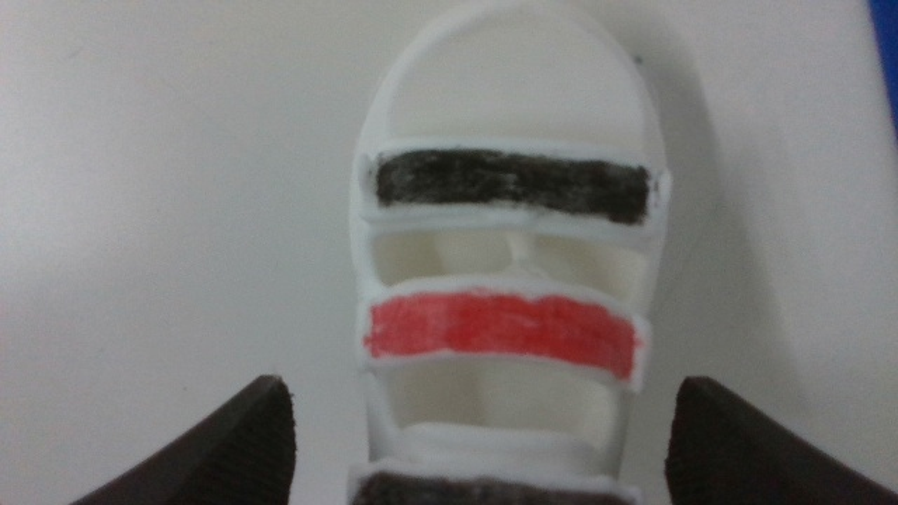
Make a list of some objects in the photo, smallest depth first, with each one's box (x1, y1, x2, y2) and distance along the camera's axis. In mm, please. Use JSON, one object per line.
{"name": "white toy sandal", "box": [349, 0, 671, 504], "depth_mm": 77}
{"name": "blue object", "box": [869, 0, 898, 135], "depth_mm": 112}

